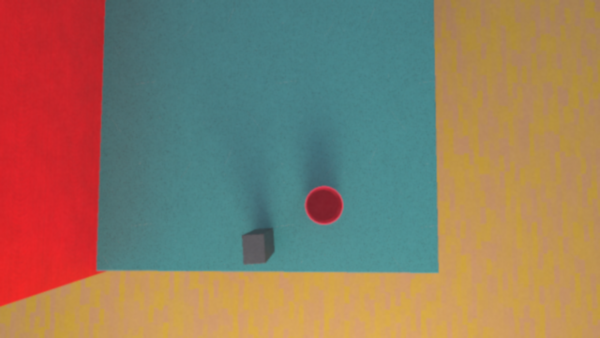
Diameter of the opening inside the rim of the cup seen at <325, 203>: 8 centimeters
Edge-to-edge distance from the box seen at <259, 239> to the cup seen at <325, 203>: 9 centimeters
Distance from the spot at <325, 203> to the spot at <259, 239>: 27 centimeters
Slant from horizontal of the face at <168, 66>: 0°
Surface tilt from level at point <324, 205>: 0°
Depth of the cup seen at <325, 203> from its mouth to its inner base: 11 centimeters
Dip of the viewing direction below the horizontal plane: 86°
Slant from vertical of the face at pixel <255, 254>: 90°
